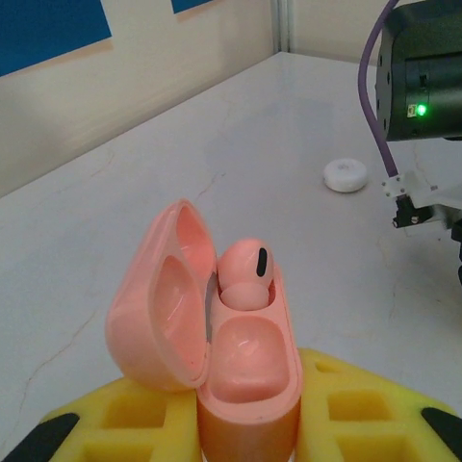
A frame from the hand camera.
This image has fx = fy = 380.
**Question:** Does the lid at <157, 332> fail to be nearer the lens than the seated earbud at <246, 265>?
**Answer:** No.

**Question:** If the aim is to nudge the lid so it ends up nearer the seated earbud at <246, 265>, should the gripper contact the lid on its left or right side from the camera's perspective?
**Answer:** Left.

**Question:** After the lid and the seated earbud at <246, 265> trade places, the lid ends up on which side of where it started in the image, left or right?
**Answer:** Right.

